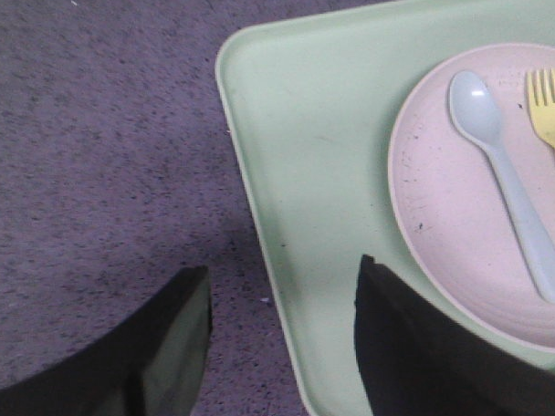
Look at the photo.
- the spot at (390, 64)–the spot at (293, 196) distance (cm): 13
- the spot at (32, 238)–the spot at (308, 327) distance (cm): 18
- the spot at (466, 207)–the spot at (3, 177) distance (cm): 30
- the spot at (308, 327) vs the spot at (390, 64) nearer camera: spot at (308, 327)
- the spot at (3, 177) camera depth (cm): 29
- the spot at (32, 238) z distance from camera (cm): 28
